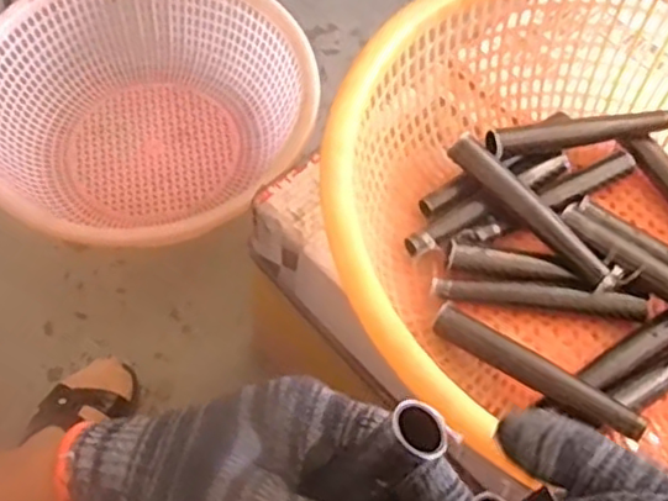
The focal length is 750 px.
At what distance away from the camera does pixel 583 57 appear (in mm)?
618

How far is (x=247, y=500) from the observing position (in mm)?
233

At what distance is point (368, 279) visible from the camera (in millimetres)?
422

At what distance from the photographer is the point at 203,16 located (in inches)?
38.62

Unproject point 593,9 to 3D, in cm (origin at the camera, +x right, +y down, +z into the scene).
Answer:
(20.0, -18.6, 59.0)

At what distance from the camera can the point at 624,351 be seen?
53.1 cm

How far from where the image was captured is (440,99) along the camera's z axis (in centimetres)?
59.5

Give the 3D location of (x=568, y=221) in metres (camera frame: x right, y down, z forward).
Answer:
(0.171, -0.021, 0.557)

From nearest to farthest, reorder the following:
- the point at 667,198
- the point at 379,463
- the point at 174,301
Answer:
the point at 379,463, the point at 667,198, the point at 174,301

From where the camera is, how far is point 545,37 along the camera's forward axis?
1.982ft

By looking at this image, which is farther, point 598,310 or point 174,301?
point 174,301

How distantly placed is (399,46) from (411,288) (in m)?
0.17

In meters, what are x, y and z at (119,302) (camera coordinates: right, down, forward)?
(-0.248, 0.061, 0.854)

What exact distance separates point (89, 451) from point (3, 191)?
23.19 inches

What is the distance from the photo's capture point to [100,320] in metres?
0.84

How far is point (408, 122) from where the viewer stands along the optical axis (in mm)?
576

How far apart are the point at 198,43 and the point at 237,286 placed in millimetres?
361

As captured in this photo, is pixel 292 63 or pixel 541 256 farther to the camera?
pixel 292 63

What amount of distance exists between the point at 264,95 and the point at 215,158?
113mm

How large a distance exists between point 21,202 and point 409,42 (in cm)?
45.9

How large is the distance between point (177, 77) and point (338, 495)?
2.872 ft

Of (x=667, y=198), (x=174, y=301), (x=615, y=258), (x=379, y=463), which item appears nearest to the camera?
(x=379, y=463)
